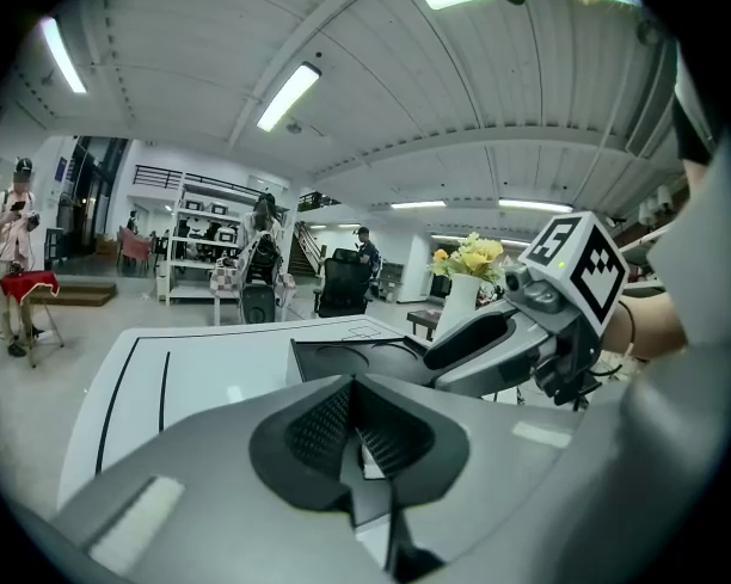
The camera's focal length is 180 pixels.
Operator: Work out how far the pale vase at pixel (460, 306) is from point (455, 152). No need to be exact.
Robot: ~2.9 m
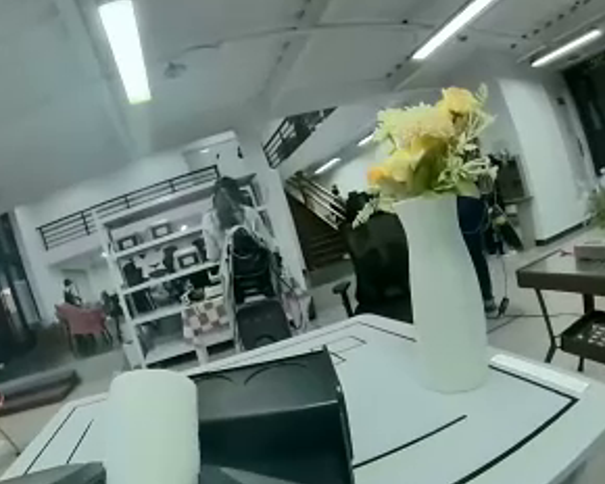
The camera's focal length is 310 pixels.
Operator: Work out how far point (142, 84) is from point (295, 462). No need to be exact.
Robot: ~2.7 m
